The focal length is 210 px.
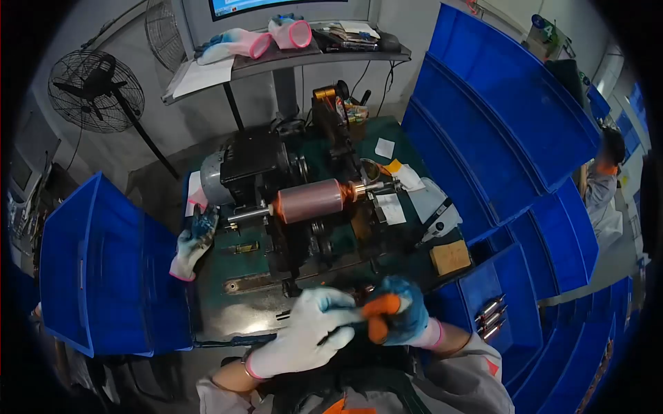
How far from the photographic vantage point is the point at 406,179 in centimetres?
52.9

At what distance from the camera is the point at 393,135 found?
0.622m

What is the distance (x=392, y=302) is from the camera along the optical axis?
191 millimetres

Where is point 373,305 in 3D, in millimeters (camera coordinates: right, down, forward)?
(40, 104, 197)

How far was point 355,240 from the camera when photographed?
422 millimetres

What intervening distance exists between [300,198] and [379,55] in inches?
12.39

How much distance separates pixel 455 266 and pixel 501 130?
0.322m

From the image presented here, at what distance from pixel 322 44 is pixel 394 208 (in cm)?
38.5

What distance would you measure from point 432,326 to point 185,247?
0.491 metres

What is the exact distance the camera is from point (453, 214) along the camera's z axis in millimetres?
470

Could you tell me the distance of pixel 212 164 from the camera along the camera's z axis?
376mm

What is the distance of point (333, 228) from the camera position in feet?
1.429

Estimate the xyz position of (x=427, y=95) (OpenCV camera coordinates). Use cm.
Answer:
(25.9, -30.0, 49.3)

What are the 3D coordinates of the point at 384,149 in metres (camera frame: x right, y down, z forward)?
(0.146, -0.156, 0.588)

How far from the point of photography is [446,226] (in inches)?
18.33

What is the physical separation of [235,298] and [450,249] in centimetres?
49.5

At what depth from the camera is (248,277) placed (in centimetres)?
39.2

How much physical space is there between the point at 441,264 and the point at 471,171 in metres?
0.238
